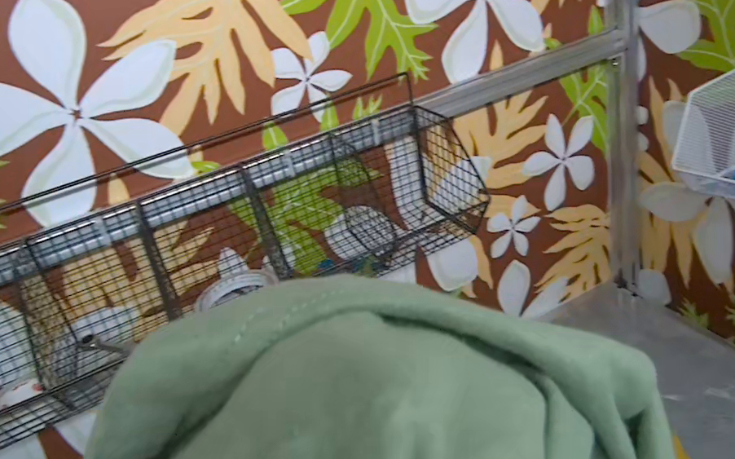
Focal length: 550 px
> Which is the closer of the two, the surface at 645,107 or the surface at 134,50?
Closer: the surface at 134,50
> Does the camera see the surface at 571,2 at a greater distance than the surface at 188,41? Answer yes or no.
Yes
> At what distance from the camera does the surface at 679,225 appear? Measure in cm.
It's about 85.9 cm away.
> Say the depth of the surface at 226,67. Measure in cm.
Close to 58.7 cm.
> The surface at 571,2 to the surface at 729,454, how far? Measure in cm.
Around 56.6 cm, point to point.
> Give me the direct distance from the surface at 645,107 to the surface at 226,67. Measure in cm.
Looks like 62.7 cm.
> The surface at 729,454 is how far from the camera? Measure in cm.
The camera is 65.3 cm from the surface at 729,454.
